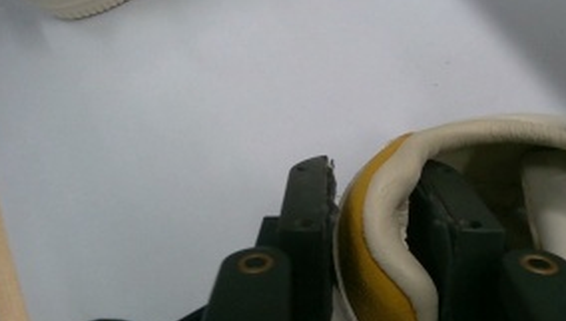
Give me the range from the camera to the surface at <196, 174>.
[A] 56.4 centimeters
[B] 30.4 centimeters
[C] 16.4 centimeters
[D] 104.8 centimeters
C
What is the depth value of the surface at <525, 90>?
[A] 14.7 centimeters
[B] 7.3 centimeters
A
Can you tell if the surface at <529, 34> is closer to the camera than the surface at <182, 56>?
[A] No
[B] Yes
B
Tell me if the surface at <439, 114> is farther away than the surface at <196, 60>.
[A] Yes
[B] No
B
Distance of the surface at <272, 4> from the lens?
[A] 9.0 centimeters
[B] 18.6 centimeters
B
